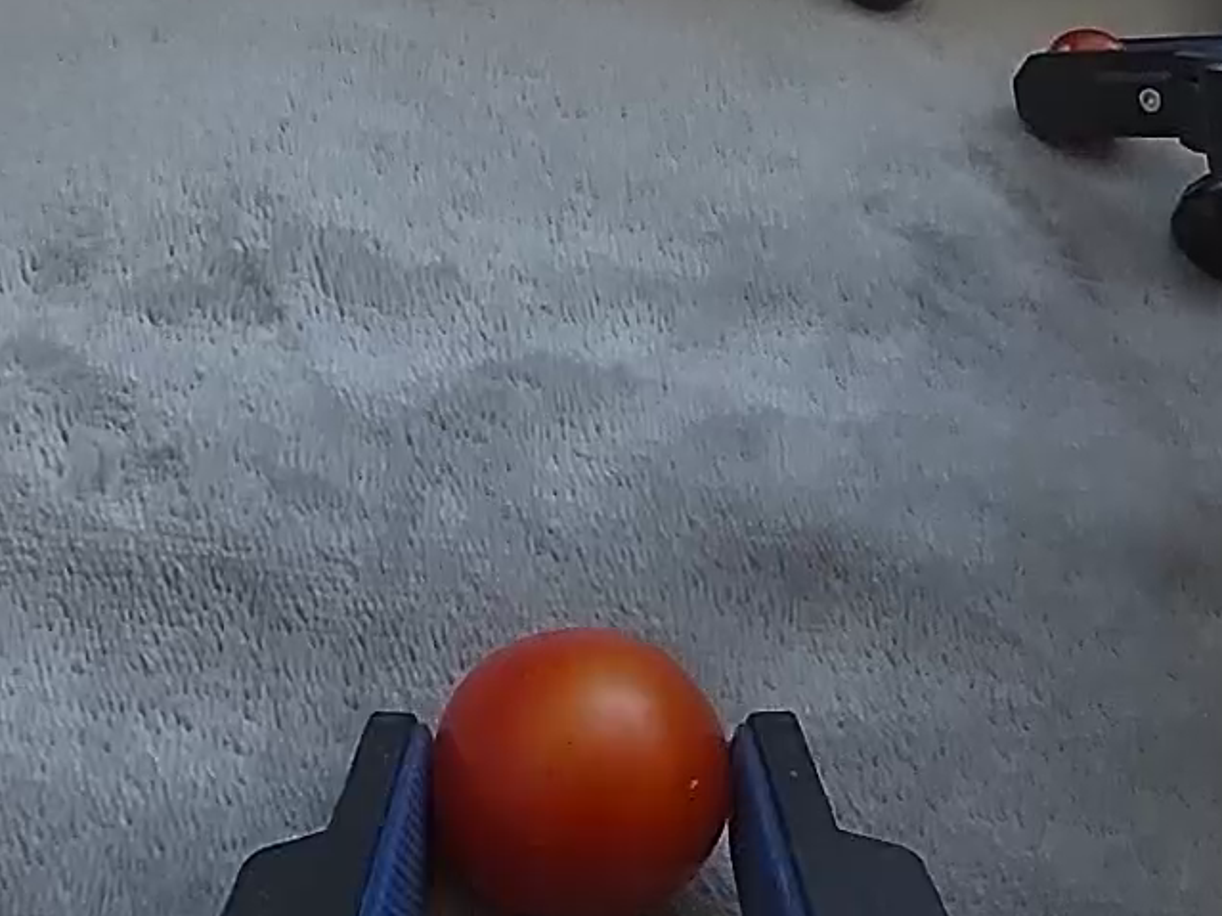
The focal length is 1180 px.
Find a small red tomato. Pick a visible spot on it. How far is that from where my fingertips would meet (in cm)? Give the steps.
Where the fingertips would meet: at (582, 749), depth: about 13.1 cm
Small red tomato: at (580, 748), depth: about 10.4 cm
Ahead = object depth - fingertip depth = 10.4 - 13.1 = -2.7 cm
Right of the fingertips: about 0.0 cm
Down from the fingertips: about -0.7 cm
Straight-line distance = sqrt(ahead^2 + right^2 + down^2) = sqrt((-2.7)^2 + 0.0^2 + (-0.7)^2) = 2.8 cm
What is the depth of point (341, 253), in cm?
17.2
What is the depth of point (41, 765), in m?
0.12
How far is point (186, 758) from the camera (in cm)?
12.0
